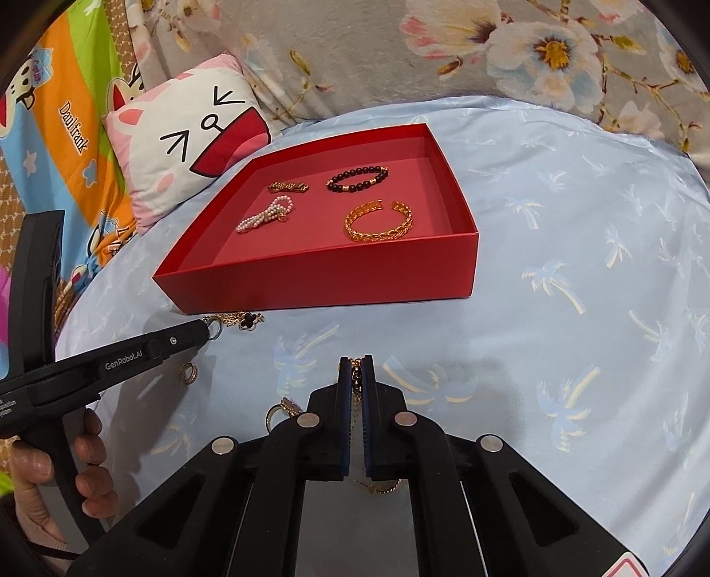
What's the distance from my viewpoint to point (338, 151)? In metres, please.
0.32 m
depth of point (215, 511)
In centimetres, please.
4 cm
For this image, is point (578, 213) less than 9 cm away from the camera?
nope
